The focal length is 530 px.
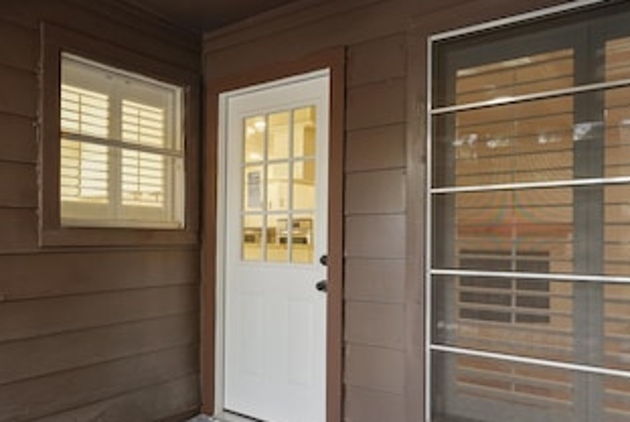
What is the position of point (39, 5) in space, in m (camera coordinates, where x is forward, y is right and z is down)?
(2.48, -1.35, -1.00)

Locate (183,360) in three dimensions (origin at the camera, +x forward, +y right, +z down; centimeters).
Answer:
(323, -85, 95)

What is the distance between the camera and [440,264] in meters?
2.64

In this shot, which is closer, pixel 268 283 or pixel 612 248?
pixel 612 248

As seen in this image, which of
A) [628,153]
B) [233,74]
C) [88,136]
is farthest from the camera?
[233,74]

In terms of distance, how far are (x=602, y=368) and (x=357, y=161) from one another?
138cm

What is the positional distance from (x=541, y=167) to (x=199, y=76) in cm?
207

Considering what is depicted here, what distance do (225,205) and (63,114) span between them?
1137mm

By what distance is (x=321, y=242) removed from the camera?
3.02 metres

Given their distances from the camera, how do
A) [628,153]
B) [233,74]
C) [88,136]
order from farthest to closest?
[233,74], [88,136], [628,153]

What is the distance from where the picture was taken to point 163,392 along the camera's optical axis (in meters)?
3.06

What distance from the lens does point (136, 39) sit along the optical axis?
9.85 feet

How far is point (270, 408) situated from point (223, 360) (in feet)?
1.44

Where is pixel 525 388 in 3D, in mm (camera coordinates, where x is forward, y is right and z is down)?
(2427, 870, 771)

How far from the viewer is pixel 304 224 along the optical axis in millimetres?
3104

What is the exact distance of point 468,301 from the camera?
2575 mm

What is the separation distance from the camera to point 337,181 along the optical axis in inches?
113

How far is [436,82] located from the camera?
270cm

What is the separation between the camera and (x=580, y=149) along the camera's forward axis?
2.38 m

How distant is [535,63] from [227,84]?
1.68 m

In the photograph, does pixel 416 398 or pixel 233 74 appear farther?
pixel 233 74

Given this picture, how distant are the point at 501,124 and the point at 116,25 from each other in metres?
2.03
